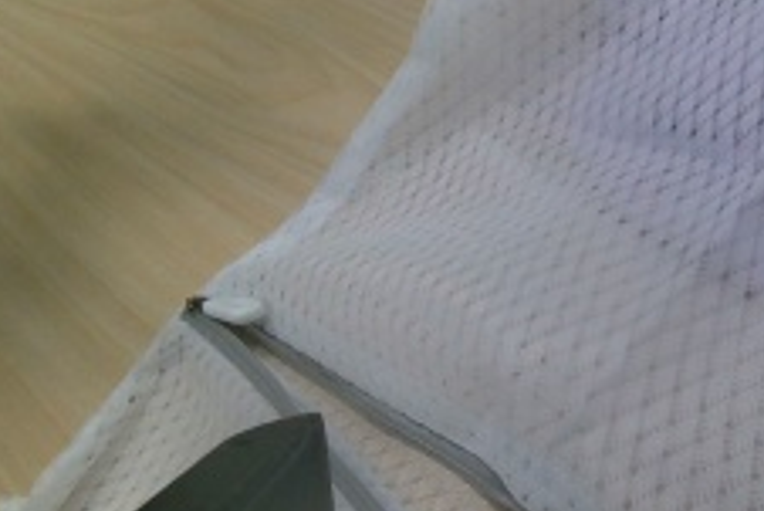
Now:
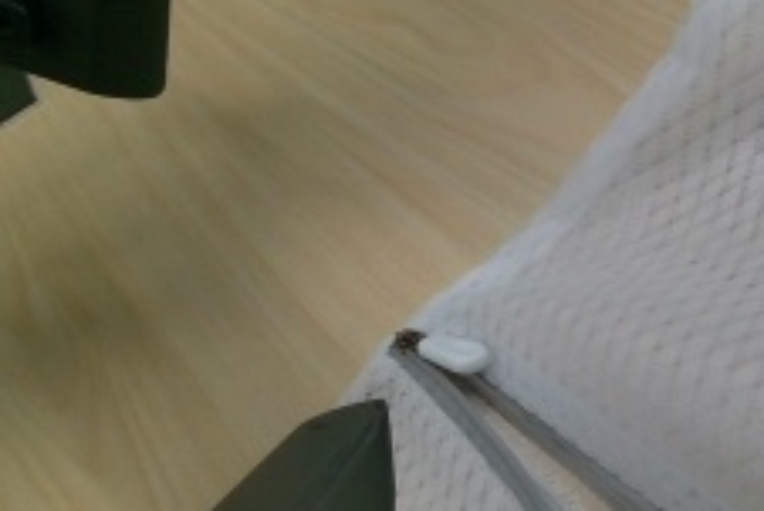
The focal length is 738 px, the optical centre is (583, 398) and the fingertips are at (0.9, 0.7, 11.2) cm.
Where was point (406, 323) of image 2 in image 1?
[197, 291]
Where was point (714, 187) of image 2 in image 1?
[450, 161]
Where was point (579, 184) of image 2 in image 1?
[345, 167]
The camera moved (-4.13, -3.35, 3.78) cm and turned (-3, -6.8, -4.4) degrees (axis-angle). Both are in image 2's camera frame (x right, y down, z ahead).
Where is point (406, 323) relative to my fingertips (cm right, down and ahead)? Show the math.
In image 1: (197, 291)
Lens distortion: small
With the camera's turn undone = (197, 291) rotated by (3, 6.8, 4.4) degrees = (310, 233)
Disparity in x = 310 − 406 = -96 px
Pixels from centre = 310 − 583 = -273 px
Depth = (focal length × move right − pixels from centre × move ahead) ÷ disparity = (738 × (-4.13) − (-273) × 3.78) ÷ (-96) = (-3047.94 − (-1031.94)) ÷ (-96) = -2016 ÷ (-96) = 21.0 cm
Right of the camera = (x − centre x) × depth ÷ focal length = (406 − 583) × 21.0 ÷ 738 = -5.0 cm
Down from the camera = (y − centre y) × depth ÷ focal length = (323 − 398) × 21.0 ÷ 738 = -2.1 cm
Offset = (right, down, depth) − fingertips = (-5.0, -2.1, 21.0) − (0.9, 0.7, 11.2) = (-5.9, -2.8, 9.8) cm
Would the fingertips close on that exact spot? no
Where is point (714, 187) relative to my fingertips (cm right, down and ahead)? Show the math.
In image 1: (450, 161)
Lens distortion: small
With the camera's turn undone = (450, 161) rotated by (3, 6.8, 4.4) degrees = (557, 115)
Disparity in x = 557 − 714 = -157 px
Pixels from centre = 557 − 583 = -26 px
Depth = (focal length × move right − pixels from centre × move ahead) ÷ disparity = (738 × (-4.13) − (-26) × 3.78) ÷ (-157) = (-3047.94 − (-98.28)) ÷ (-157) = -2949.66 ÷ (-157) = 18.8 cm
Right of the camera = (x − centre x) × depth ÷ focal length = (714 − 583) × 18.8 ÷ 738 = 3.3 cm
Down from the camera = (y − centre y) × depth ÷ focal length = (187 − 398) × 18.8 ÷ 738 = -5.4 cm
Offset = (right, down, depth) − fingertips = (3.3, -5.4, 18.8) − (0.9, 0.7, 11.2) = (2.4, -6.1, 7.6) cm
Would the fingertips close on that exact spot? no
